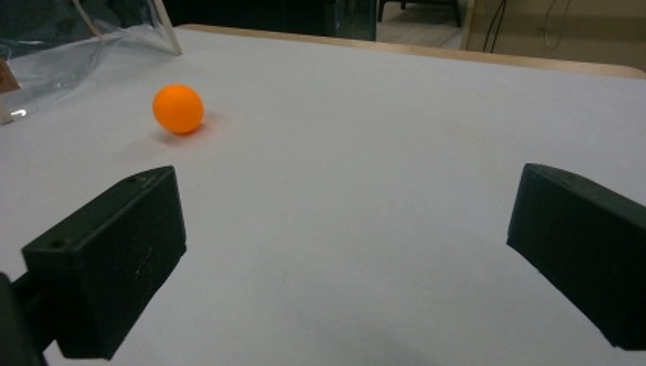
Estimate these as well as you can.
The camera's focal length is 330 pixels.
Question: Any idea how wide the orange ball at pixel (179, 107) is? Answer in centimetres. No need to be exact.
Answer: Around 4 centimeters, I'd say.

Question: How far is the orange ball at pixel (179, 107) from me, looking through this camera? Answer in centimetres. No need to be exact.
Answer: 27 centimeters, roughly.

